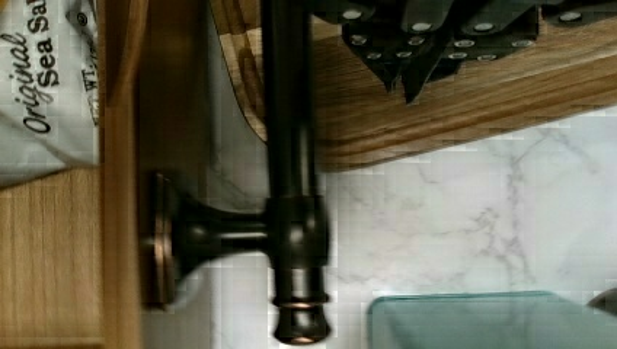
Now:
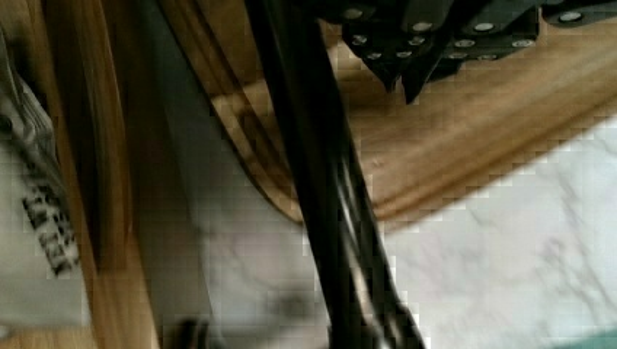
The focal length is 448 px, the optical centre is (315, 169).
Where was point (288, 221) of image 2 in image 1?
[267, 144]
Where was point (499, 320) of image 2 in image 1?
[421, 262]
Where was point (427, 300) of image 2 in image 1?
[363, 230]
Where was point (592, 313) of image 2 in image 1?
[510, 277]
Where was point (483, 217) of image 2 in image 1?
[430, 176]
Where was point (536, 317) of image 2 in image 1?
[454, 268]
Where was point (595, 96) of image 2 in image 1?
[561, 90]
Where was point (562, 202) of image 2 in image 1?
[507, 179]
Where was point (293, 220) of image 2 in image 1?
[268, 142]
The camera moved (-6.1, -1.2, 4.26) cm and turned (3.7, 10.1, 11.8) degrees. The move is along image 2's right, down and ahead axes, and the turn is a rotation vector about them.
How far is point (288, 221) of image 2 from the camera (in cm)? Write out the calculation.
Match in image 1: (267, 144)
Lens distortion: small
With the camera's turn undone = (267, 144) rotated by (-3.7, -10.1, -11.8) degrees = (184, 191)
Shift in x = 184 − 288 = -104 px
Pixels from centre = 184 − 315 = -131 px
Depth = (focal length × move right − pixels from centre × move ahead) ÷ shift = (448 × (-6.1) − (-131) × 4.26) ÷ (-104) = (-2732.8 − (-558.06)) ÷ (-104) = -2174.74 ÷ (-104) = 20.9 cm
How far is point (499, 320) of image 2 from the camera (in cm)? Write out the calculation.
Match in image 1: (421, 262)
Lens distortion: small
With the camera's turn undone = (421, 262) rotated by (-3.7, -10.1, -11.8) degrees = (361, 274)
Shift in x = 361 − 499 = -138 px
Pixels from centre = 361 − 315 = 46 px
Depth = (focal length × move right − pixels from centre × move ahead) ÷ shift = (448 × (-6.1) − 46 × 4.26) ÷ (-138) = (-2732.8 − 195.96) ÷ (-138) = -2928.76 ÷ (-138) = 21.2 cm
